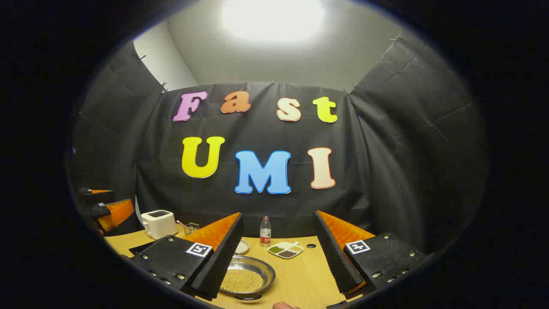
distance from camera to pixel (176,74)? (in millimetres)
1523 mm

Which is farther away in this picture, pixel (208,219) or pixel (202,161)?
pixel (202,161)

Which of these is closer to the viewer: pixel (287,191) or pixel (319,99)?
pixel (287,191)

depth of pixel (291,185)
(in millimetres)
842 mm

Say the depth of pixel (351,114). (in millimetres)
948 mm

